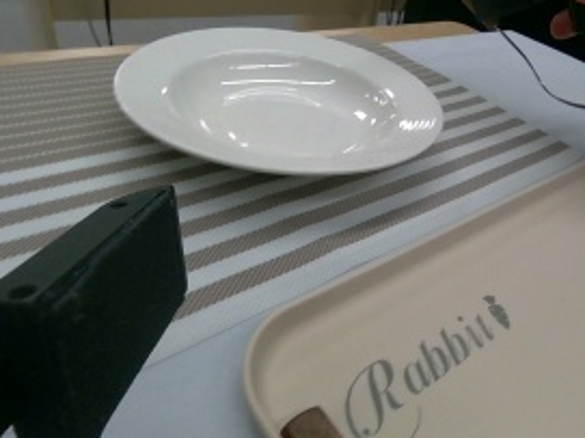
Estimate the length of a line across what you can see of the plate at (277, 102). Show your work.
Physical span ≈ 20.7 cm
Edges: (117, 101), (437, 101)
Span in the image = 437 - 117 = 320 px
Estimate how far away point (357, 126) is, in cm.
34.7
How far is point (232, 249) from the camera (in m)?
0.233
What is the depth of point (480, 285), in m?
0.241
